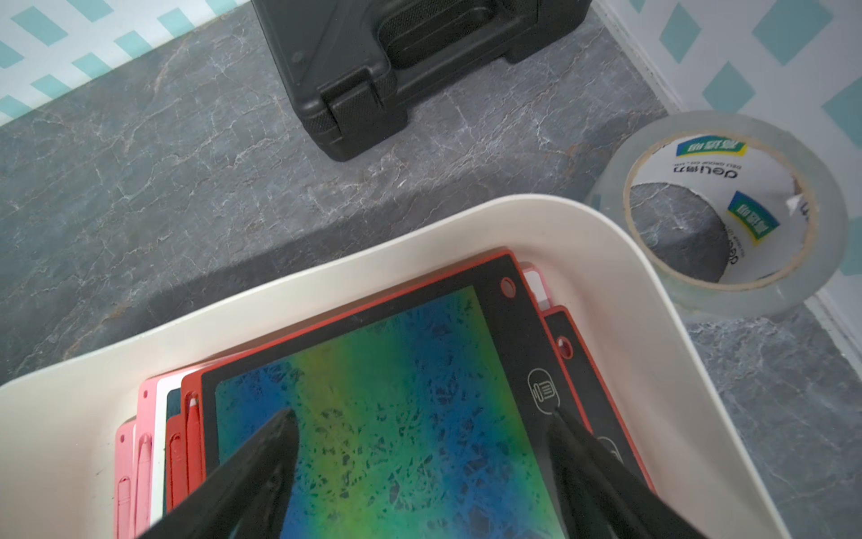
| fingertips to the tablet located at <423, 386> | 2.8 inches. |
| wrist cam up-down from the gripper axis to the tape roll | Up by 2.0 inches. |
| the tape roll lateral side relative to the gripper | Right. |
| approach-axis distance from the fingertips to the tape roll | 3.9 inches. |
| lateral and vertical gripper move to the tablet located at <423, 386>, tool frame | Left by 0.1 inches; down by 1.7 inches. |
